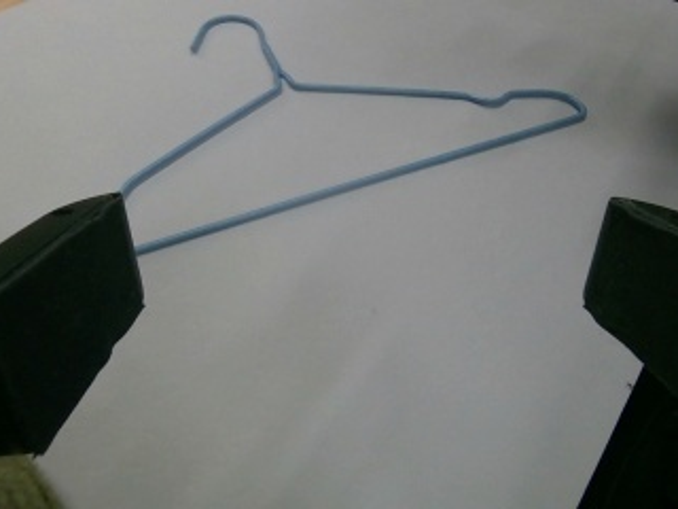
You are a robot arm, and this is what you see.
Report the depth value at the point at column 346, row 408.
1: 40.8 cm
2: 21.4 cm
Answer: 2
Camera distance of the point at column 657, row 121?
1: 74.9 cm
2: 15.7 cm
3: 34.3 cm
Answer: 3
how far away is the point at column 657, row 121 from the point at column 566, row 382
1: 42.8 cm
2: 23.6 cm
3: 77.5 cm
4: 140.5 cm
Answer: 2
Estimate how far from the lens the point at column 151, row 62 is.
1: 33.8 cm
2: 19.0 cm
Answer: 1
distance from the point at column 159, row 181 to the point at column 484, row 308?
1: 12.0 cm
2: 34.2 cm
3: 7.1 cm
4: 20.3 cm
Answer: 4
Depth estimate for the point at column 560, row 384, please.
1: 22.8 cm
2: 10.6 cm
3: 49.1 cm
Answer: 1
